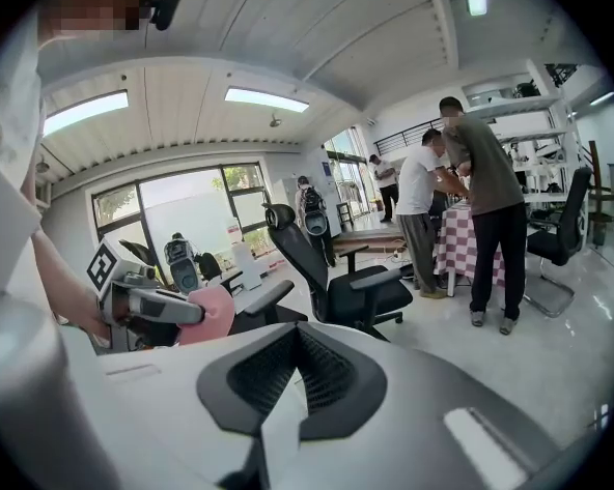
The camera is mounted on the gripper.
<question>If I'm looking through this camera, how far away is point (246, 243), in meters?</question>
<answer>about 2.71 metres</answer>
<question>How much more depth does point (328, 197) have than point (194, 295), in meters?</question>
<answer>about 4.24 metres</answer>
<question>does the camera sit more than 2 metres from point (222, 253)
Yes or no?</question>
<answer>yes</answer>
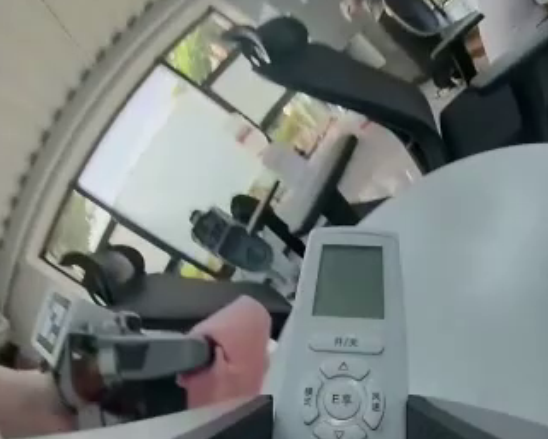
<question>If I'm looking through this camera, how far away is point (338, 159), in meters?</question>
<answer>about 0.50 metres</answer>
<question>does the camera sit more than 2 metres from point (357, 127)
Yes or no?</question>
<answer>yes</answer>
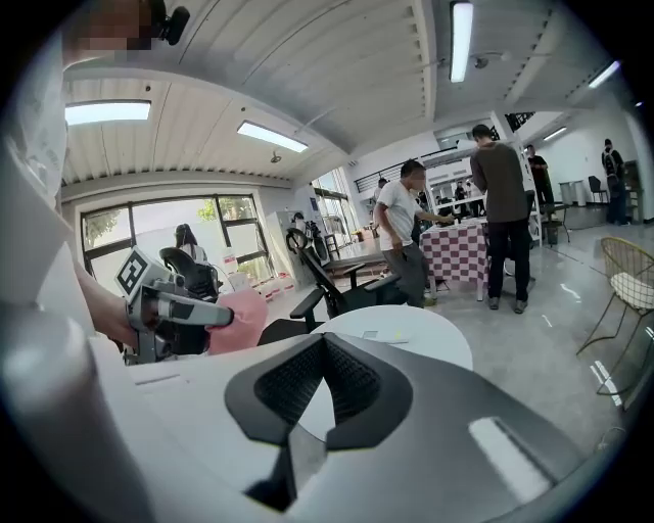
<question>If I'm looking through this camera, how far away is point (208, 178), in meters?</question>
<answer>about 2.44 metres</answer>
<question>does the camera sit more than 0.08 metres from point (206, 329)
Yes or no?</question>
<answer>yes</answer>
